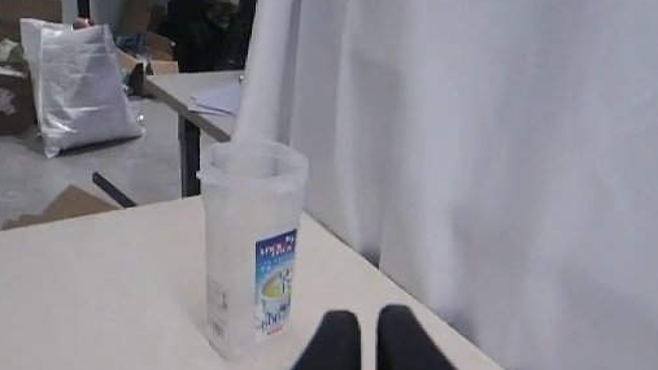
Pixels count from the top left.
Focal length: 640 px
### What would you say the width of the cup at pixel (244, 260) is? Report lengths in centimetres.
7.0 cm

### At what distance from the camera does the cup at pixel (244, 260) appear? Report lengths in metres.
0.497 m

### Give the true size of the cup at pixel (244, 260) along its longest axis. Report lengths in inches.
7.0 in

